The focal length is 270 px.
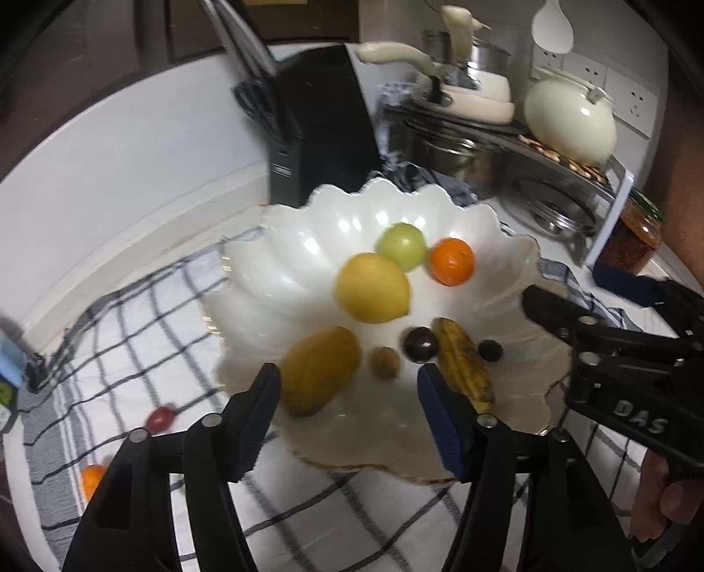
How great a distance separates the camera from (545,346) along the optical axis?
167 millimetres

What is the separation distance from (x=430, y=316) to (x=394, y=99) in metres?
0.379

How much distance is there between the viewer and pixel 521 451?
0.197ft

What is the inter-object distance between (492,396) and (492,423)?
103mm

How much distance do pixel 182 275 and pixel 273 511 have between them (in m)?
0.274

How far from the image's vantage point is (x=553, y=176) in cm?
37.4

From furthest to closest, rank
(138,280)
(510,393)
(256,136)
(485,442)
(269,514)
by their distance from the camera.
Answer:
(256,136) → (138,280) → (510,393) → (269,514) → (485,442)

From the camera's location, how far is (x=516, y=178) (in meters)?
0.365

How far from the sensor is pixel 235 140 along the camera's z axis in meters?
0.320

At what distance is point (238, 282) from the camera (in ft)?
0.692

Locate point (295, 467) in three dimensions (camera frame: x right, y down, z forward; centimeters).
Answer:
(-3.8, 12.0, 16.3)

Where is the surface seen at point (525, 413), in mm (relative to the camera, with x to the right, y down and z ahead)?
(109, 71, 131)

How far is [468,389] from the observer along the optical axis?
159 mm

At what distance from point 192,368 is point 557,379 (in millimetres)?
293

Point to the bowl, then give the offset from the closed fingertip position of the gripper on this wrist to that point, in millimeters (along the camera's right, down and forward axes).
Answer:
(308, 210), offset (-42, -126, 139)

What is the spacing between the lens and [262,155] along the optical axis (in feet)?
1.202

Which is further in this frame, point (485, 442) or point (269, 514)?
point (269, 514)

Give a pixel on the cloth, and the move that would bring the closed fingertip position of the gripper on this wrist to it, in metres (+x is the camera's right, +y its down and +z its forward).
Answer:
(132, 335), offset (-0.249, 0.007, 0.106)

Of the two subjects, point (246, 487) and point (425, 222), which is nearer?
point (246, 487)
